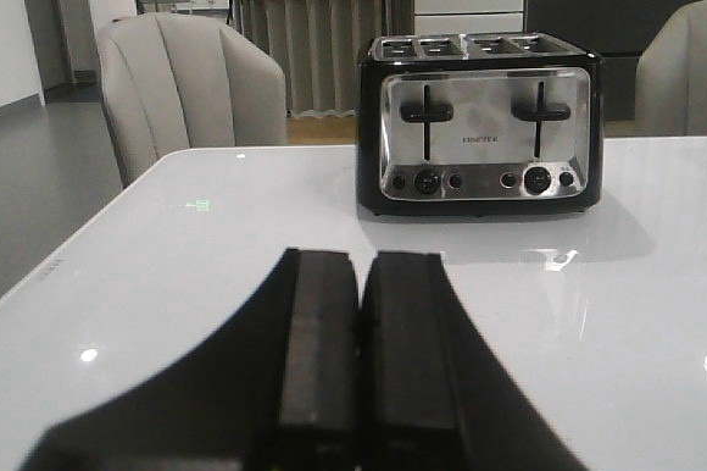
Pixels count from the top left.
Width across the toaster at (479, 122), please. 9.8in
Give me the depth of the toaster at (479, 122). 24.3in
